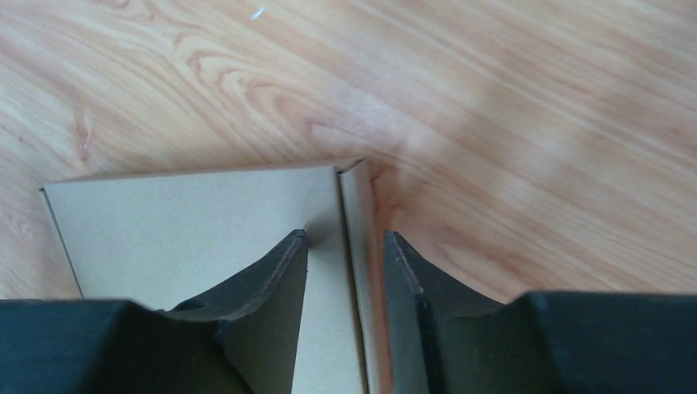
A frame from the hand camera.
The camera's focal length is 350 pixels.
Is the surface at column 171, row 349 further away from the camera than the surface at column 402, row 31?
=> no
Which is closer to the camera if you compare the surface at column 594, row 246 and the surface at column 235, row 270? Reply in plain English.
=> In the comparison between the surface at column 594, row 246 and the surface at column 235, row 270, the closer to the camera is the surface at column 594, row 246.
What is the depth value of the surface at column 470, row 282? I need it in millimetres. Reply in plain English.
=> The surface at column 470, row 282 sits 165 mm from the camera.
how far is the surface at column 292, row 21 from the surface at column 470, row 282 in real life
I need it in millimetres. Reply in plain English.
=> The surface at column 292, row 21 lies at a distance from the surface at column 470, row 282 of about 146 mm.
Give the depth of the surface at column 313, row 309 relative to the camera. I need it in millimetres. Reply in plain English.
=> The z-distance from the camera to the surface at column 313, row 309 is 161 mm.
Camera distance of the surface at column 292, row 21? I need it in millimetres. Reply in plain English.
=> The distance from the camera to the surface at column 292, row 21 is 160 mm.
How far from the surface at column 594, row 246 is the surface at column 171, row 349? I need it in millimetres. Reply in plain English.
=> The distance of the surface at column 171, row 349 from the surface at column 594, row 246 is about 156 mm.
